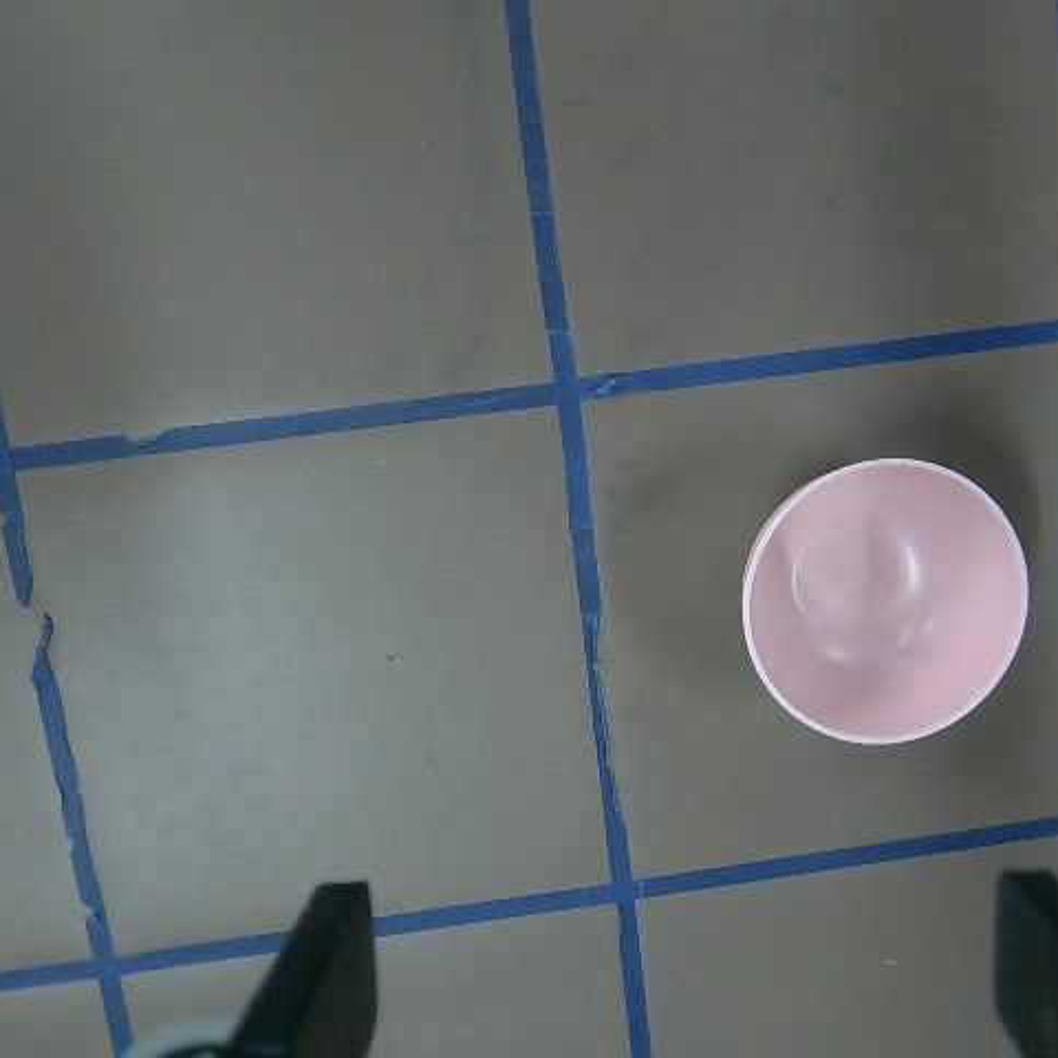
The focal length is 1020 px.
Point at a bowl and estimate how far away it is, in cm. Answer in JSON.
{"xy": [884, 574], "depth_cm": 47.0}
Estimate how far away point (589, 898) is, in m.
0.49
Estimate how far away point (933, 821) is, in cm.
49.5
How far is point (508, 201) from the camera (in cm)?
43.4
